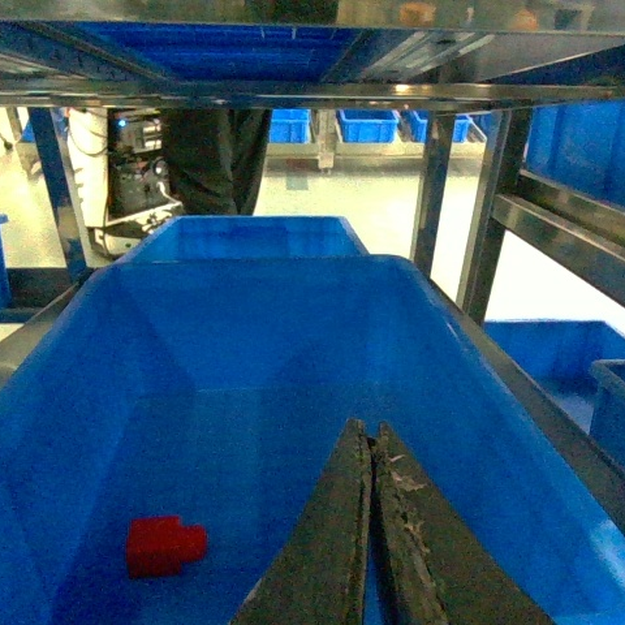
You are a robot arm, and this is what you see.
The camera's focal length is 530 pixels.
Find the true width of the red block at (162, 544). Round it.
6 cm
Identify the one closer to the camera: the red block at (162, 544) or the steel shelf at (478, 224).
The red block
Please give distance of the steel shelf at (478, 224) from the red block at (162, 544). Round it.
79 cm
